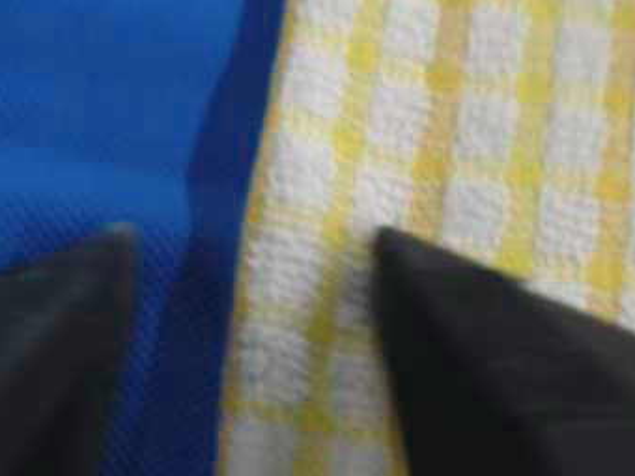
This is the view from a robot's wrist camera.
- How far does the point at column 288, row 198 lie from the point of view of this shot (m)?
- 0.158 meters.
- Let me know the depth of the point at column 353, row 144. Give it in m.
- 0.164 meters.
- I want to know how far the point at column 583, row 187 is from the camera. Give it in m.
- 0.173 meters.
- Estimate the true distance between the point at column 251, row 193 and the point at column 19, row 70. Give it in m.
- 0.036 meters.
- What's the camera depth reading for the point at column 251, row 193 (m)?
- 0.158 meters.
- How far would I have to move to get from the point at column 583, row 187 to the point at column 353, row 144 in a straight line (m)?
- 0.035 meters.
